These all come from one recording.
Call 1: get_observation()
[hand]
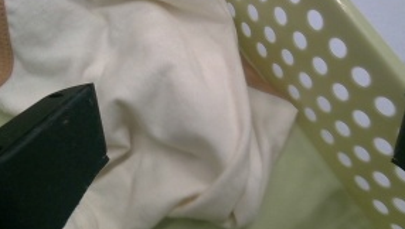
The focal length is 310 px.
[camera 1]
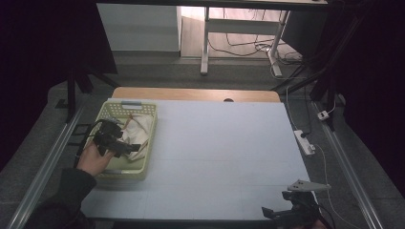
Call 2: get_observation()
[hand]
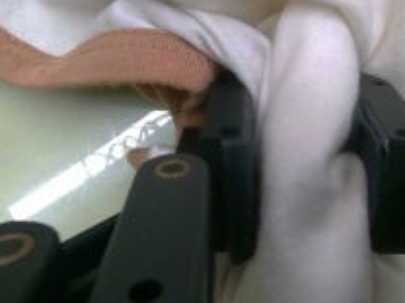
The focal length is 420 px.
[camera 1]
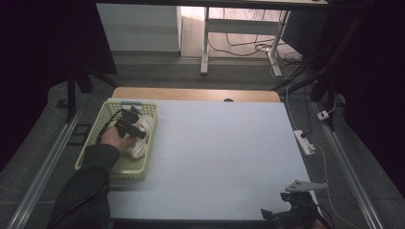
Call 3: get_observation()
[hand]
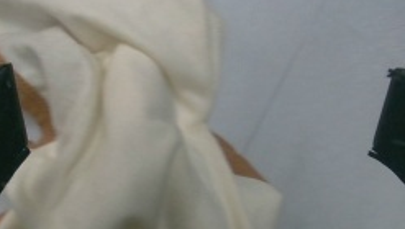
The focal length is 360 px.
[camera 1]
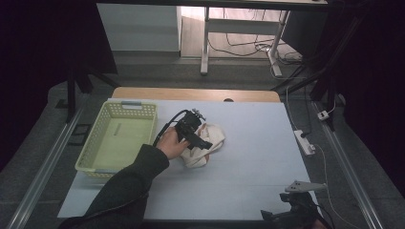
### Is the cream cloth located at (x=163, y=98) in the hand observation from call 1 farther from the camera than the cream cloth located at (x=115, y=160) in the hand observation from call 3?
Yes

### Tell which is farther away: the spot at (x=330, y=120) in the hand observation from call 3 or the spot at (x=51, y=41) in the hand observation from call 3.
The spot at (x=330, y=120) in the hand observation from call 3

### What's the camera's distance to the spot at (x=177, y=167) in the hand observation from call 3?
5.0 inches

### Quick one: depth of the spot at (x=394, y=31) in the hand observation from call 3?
9.0 inches

